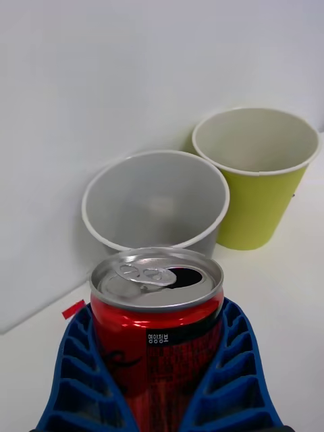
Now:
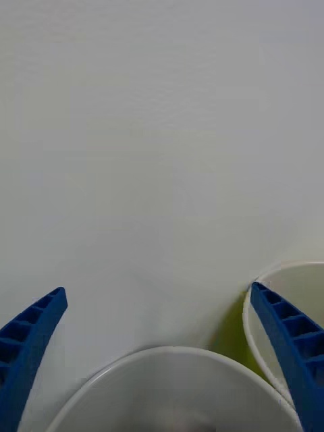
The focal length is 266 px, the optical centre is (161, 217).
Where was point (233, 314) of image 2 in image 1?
[189, 143]
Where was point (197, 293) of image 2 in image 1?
[163, 122]
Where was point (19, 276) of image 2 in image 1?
[65, 93]
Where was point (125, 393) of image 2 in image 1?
[126, 181]
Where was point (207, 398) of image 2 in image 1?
[173, 183]
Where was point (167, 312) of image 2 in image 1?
[146, 133]
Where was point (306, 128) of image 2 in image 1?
[230, 0]
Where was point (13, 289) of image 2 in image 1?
[63, 100]
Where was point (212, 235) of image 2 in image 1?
[169, 81]
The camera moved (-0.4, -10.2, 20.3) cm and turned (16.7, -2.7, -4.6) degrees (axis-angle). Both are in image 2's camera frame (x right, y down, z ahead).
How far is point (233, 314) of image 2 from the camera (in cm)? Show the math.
Match in image 1: (189, 143)
Lens distortion: small
Without the rotation = (189, 143) rotated by (-16.7, 2.7, 4.6) degrees = (203, 225)
Parallax in y = 225 - 314 = -89 px
Pixels from centre = 225 - 217 = 8 px
Depth = (focal length × move down - pixels from centre × move ahead) / parallax = (266 × (-10.2) - 8 × 20.3) / (-89) = (-2713.2 - 162.4) / (-89) = -2875.6 / (-89) = 32.3 cm
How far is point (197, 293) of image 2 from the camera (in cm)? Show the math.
Match in image 1: (163, 122)
Lens distortion: small
Without the rotation = (163, 122) rotated by (-16.7, 2.7, 4.6) degrees = (179, 204)
Parallax in y = 204 - 293 = -89 px
Pixels from centre = 204 - 217 = -13 px
Depth = (focal length × move down - pixels from centre × move ahead) / parallax = (266 × (-10.2) - (-13) × 20.3) / (-89) = (-2713.2 - (-263.9)) / (-89) = -2449.3 / (-89) = 27.5 cm
